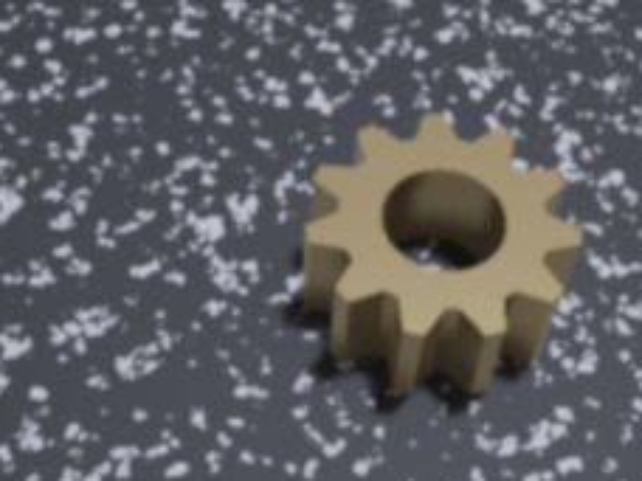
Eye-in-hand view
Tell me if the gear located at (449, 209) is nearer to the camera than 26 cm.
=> Yep
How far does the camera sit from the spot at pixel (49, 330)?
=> About 13.7 cm.
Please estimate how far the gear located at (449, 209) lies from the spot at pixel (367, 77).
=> Just about 2.7 cm.
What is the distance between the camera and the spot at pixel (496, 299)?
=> I'd say 12.6 cm.
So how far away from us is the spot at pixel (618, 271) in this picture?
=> Close to 14.4 cm.
